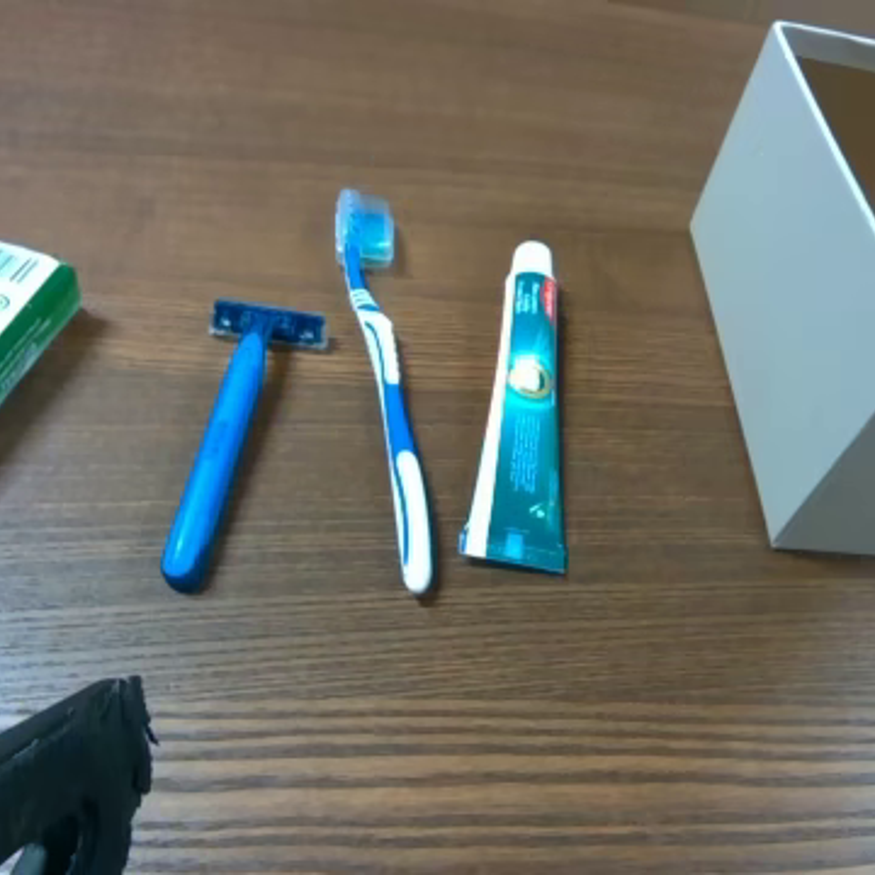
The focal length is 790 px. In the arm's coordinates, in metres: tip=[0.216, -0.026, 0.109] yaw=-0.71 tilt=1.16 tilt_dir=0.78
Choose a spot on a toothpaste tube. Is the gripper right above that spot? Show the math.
Toothpaste tube: pixel (511, 535)
Where the gripper would land: below the picture
Error right in the picture ~ 0.016 m
Error up in the picture ~ 0.103 m
Picture right, in the arm's axes = (cos(yaw), sin(yaw)) = (cos(-0.71), sin(-0.71)) = (0.758, -0.652)
Picture up, in the arm's axes = (-sin(yaw), cos(yaw)) = (0.652, 0.758)
Move = error right * picture right + error up * picture up = 0.016 * (0.758, -0.652) + 0.103 * (0.652, 0.758) = (0.079, 0.068) m
Goal = tip + move = (0.216, -0.026) + (0.079, 0.068) = (0.295, 0.042) m
Distance to move = sqrt(0.079**2 + 0.068**2) = 0.104 m
Lined up (within 0.02 m)? 0.104 >= 0.02, so no
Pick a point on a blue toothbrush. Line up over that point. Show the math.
Blue toothbrush: pixel (365, 227)
Where the gripper would land: below the picture
Error right in the picture ~ -0.049 m
Error up in the picture ~ 0.246 m
Picture right, in the arm's axes = (cos(yaw), sin(yaw)) = (cos(-0.71), sin(-0.71)) = (0.758, -0.652)
Picture up, in the arm's axes = (-sin(yaw), cos(yaw)) = (0.652, 0.758)
Move = error right * picture right + error up * picture up = -0.049 * (0.758, -0.652) + 0.246 * (0.652, 0.758) = (0.123, 0.218) m
Goal = tip + move = (0.216, -0.026) + (0.123, 0.218) = (0.339, 0.192) m
Distance to move = sqrt(0.123**2 + 0.218**2) = 0.250 m
Already lined up (within 0.02 m)? 0.250 >= 0.02, so no
